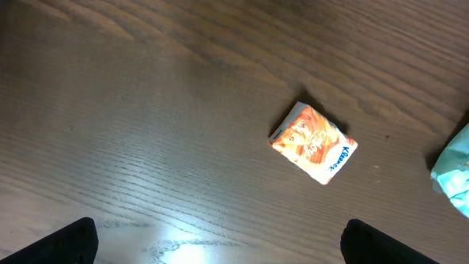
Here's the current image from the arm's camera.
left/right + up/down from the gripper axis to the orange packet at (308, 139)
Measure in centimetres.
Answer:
8.7 centimetres to the right and 3.3 centimetres down
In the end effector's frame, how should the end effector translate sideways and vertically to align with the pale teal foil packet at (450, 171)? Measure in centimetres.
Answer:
25.1 centimetres to the right and 7.6 centimetres down
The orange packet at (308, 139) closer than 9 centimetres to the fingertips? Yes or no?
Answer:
No
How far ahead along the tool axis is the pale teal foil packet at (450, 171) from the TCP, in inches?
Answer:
6.4 inches
